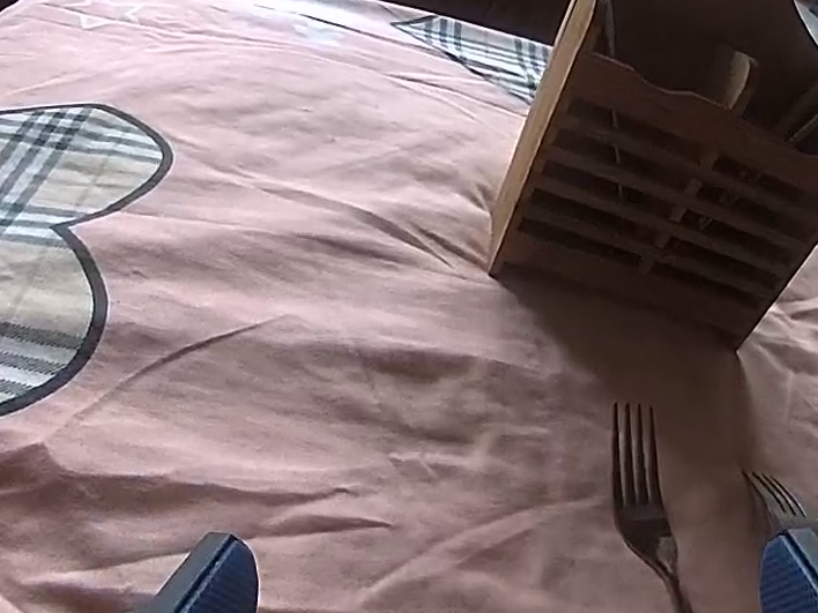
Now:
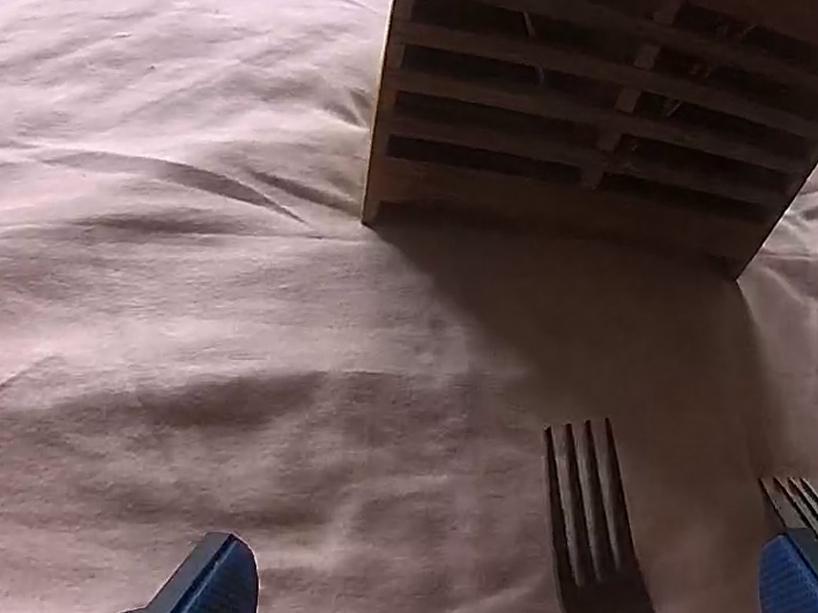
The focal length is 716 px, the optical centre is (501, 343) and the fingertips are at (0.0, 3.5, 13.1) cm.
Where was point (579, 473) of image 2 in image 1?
[628, 443]
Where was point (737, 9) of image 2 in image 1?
[753, 162]
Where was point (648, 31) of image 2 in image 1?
[696, 171]
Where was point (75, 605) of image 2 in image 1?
[310, 463]
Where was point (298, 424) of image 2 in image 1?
[457, 384]
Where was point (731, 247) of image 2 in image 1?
[733, 325]
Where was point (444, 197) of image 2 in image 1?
[546, 265]
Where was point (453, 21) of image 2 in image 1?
[574, 148]
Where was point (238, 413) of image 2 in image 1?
[419, 371]
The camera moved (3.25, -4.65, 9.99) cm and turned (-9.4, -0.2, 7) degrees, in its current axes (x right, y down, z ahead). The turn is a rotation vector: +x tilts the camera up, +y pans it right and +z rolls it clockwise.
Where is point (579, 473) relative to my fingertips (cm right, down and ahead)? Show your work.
Same point in image 1: (628, 443)
Lens distortion: small
Corrected for the turn = (628, 443) rotated by (9.4, 0.2, -7) degrees = (634, 309)
Disparity in y = 309 - 473 = -164 px
Pixels from centre = 309 - 343 = -34 px
Depth = (focal length × move down - pixels from centre × move ahead) / disparity = (716 × (-4.65) - (-34) × 9.99) / (-164) = (-3329.4 - (-339.66)) / (-164) = -2989.74 / (-164) = 18.2 cm
Right of the camera = (x - centre x) × depth / focal length = (579 - 501) × 18.2 / 716 = 2.0 cm
Down from the camera = (y - centre y) × depth / focal length = (473 - 343) × 18.2 / 716 = 3.3 cm
From the fingertips = (right, down, depth) - fingertips = (2.0, 3.3, 18.2) - (0.0, 3.5, 13.1) = (2.0, -0.2, 5.1) cm
Between the fingers? no
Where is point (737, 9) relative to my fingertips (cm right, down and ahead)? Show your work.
Same point in image 1: (753, 162)
Lens distortion: too large to triangulate
Estimated depth ≈ 17.0 cm
Right of the camera ≈ 6.4 cm
Down from the camera ≈ -9.0 cm
From the fingertips = (right, down, depth) - fingertips = (6.4, -9.0, 17.0) - (0.0, 3.5, 13.1) = (6.4, -12.5, 3.9) cm
Between the fingers? no
